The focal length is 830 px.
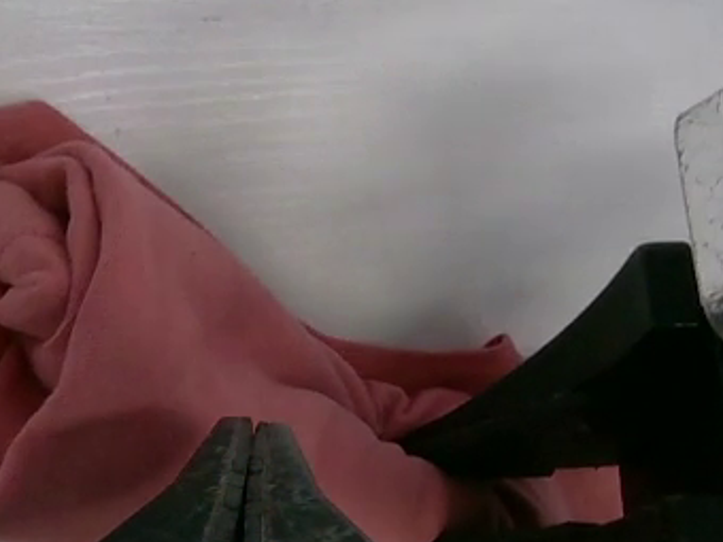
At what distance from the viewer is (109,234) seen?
16.4cm

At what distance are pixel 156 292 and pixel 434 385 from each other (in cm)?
12.0

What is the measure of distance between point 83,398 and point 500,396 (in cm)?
10.4

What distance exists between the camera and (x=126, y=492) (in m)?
0.169

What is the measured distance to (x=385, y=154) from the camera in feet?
0.857

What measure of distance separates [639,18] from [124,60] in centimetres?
19.1

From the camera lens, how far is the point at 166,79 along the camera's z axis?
8.44 inches

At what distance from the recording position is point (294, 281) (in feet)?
0.831

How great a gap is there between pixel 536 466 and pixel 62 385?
0.132 m

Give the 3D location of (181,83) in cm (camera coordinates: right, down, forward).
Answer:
(-4.7, -4.8, 21.7)

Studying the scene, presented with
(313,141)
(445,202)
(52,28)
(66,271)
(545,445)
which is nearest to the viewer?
(66,271)

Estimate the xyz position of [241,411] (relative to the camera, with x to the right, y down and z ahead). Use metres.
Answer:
(-0.027, 0.032, 0.184)

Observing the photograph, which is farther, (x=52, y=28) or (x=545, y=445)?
(x=545, y=445)

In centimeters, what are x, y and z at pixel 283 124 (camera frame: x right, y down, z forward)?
(-2.2, -4.1, 23.7)

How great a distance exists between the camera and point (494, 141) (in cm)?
28.6

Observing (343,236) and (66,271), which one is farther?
(343,236)

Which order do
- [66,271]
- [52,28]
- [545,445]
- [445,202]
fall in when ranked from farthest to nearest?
[445,202]
[545,445]
[52,28]
[66,271]

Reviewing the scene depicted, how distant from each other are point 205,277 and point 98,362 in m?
0.036

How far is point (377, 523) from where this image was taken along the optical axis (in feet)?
0.649

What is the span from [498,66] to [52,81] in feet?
0.471

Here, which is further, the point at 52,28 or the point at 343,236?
the point at 343,236

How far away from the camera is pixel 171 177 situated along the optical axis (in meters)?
0.222

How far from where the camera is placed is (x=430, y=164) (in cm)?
27.2
